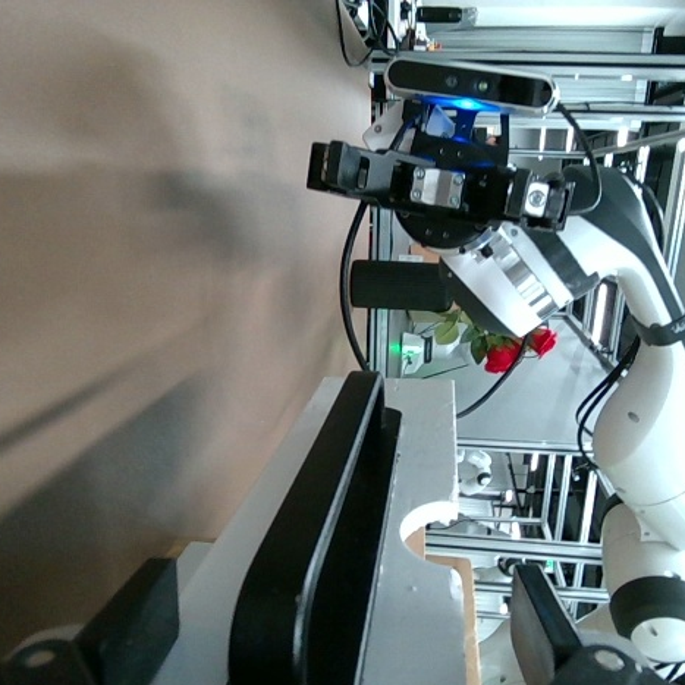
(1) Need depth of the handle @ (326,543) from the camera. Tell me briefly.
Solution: Depth: 14.9cm.
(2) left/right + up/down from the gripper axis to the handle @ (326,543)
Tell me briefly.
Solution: Needs 0.4cm left and 1.5cm up to point at the handle @ (326,543).
